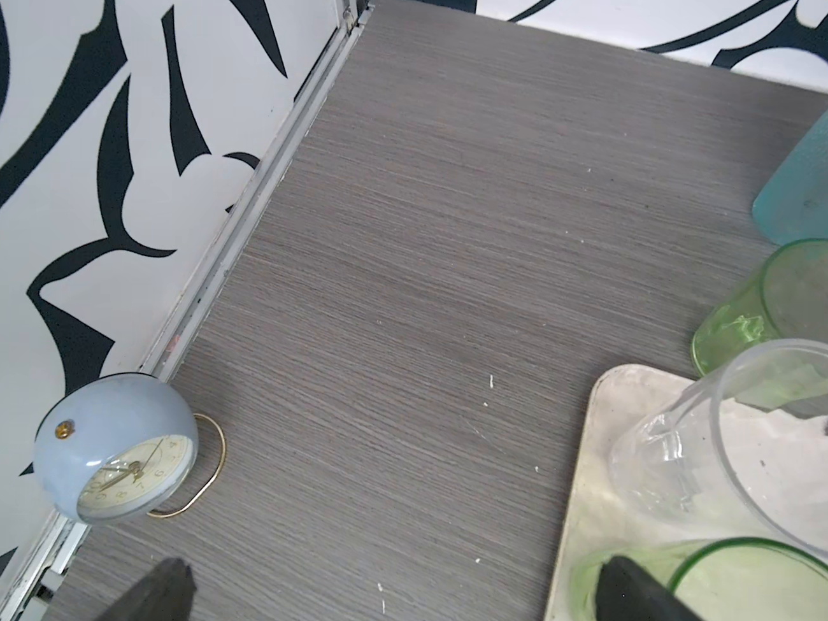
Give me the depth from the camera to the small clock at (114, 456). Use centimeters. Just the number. 24.3
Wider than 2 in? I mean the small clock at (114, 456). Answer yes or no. Yes
